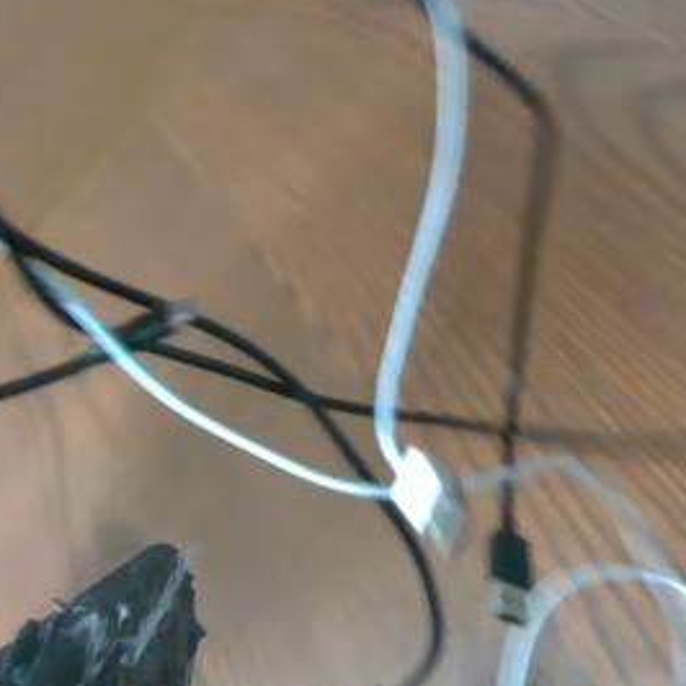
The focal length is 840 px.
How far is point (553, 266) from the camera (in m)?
0.494
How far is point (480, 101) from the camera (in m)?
0.608
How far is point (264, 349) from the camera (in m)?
0.610
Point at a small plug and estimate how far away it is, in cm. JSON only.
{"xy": [509, 545], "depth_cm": 42.3}
